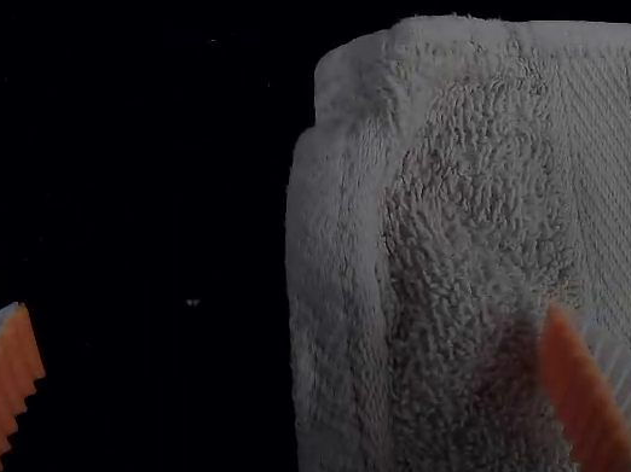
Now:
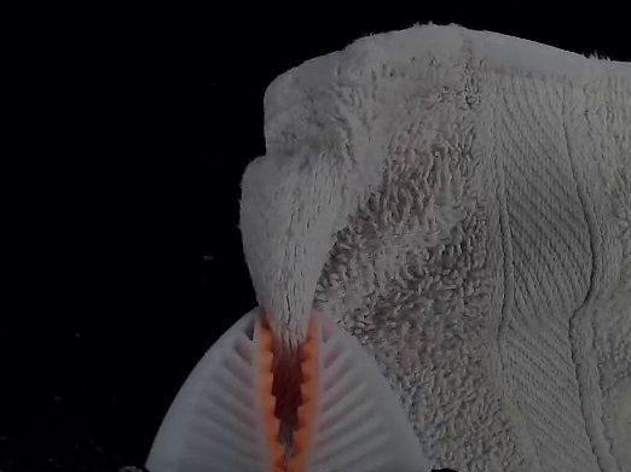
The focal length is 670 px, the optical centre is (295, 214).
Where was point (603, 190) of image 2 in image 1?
out of view
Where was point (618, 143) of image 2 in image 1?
out of view
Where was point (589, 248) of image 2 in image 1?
out of view
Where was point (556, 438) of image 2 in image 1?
out of view
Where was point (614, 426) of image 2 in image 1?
out of view
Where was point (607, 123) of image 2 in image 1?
out of view
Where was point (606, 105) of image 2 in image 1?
out of view
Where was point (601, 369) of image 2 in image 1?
out of view
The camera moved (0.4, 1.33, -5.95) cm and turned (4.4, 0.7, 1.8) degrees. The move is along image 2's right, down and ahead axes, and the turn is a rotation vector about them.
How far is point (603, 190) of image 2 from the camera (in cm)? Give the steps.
In image 1: out of view, so can't triangulate
Depth ≈ 16.2 cm
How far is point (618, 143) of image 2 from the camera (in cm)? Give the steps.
In image 1: out of view, so can't triangulate
Depth ≈ 16.2 cm
